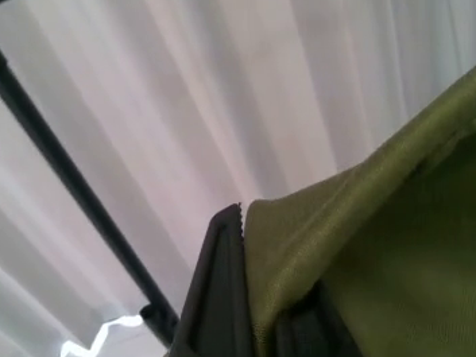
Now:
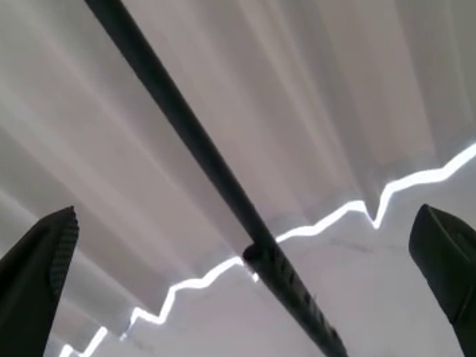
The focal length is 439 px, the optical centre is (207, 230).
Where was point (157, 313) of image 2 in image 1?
[88, 347]
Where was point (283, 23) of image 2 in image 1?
[221, 100]
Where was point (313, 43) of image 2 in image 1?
[247, 119]
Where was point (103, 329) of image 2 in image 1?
out of view
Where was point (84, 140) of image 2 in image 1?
[31, 181]
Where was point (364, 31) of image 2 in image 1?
[291, 114]
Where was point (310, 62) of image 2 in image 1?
[244, 135]
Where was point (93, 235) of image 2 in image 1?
[32, 268]
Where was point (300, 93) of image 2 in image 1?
[233, 160]
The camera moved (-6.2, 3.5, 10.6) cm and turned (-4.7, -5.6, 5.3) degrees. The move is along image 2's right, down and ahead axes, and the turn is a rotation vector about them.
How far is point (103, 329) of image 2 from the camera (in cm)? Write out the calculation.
In image 1: out of view, so can't triangulate
Depth by eye ≈ 155.9 cm
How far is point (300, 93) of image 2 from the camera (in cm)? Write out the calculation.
In image 1: (233, 160)
Lens distortion: small
With the camera's turn undone = (233, 160) rotated by (4.7, 5.6, -5.3) degrees = (269, 117)
Disparity in x = 269 - 300 = -31 px
Pixels from centre = 269 - 207 = 62 px
Depth = (focal length * move right - pixels from centre * move ahead) / disparity = (439 * (-6.2) - 62 * 10.6) / (-31) = (-2721.8 - 657.2) / (-31) = -3379 / (-31) = 109.0 cm
